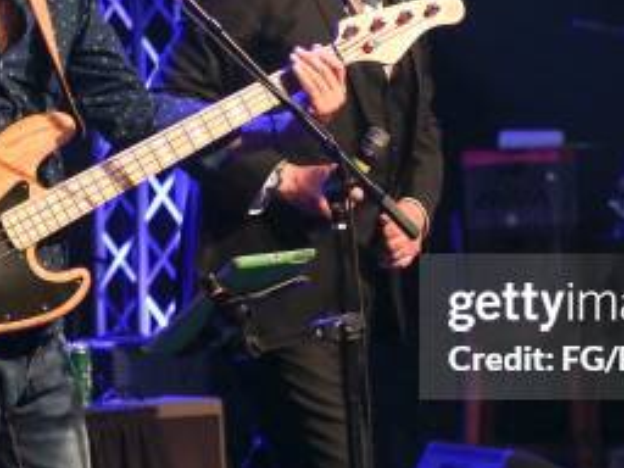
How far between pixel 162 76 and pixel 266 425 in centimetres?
91

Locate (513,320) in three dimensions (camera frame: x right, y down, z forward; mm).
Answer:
(959, 412, 9784)

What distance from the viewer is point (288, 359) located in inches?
196

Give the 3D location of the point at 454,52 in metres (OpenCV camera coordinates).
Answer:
(0.89, -1.13, 12.75)

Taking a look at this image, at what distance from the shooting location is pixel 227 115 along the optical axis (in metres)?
4.53

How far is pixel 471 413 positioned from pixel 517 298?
5.27 feet

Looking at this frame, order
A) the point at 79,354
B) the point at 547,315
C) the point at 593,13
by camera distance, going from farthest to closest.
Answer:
the point at 593,13, the point at 547,315, the point at 79,354

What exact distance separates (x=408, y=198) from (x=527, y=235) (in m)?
6.07

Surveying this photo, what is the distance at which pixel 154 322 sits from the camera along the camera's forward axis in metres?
10.9

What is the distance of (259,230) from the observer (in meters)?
5.04

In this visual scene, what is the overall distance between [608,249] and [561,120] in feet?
5.77

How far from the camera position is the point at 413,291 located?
5.49 m

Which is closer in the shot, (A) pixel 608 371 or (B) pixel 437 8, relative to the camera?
(B) pixel 437 8

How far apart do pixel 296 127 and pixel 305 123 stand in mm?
711

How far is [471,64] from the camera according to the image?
12774 mm

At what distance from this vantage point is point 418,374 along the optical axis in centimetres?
1155

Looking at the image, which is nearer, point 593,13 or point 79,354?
point 79,354

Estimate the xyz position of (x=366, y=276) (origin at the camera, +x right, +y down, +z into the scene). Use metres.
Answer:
(0.14, 0.11, 5.11)

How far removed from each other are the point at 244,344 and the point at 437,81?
8.00 meters

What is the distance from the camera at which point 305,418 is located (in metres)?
4.99

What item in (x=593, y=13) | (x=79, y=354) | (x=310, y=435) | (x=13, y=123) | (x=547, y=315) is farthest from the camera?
(x=593, y=13)

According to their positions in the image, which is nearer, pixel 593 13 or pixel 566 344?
pixel 566 344

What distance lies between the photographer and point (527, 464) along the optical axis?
25.9ft
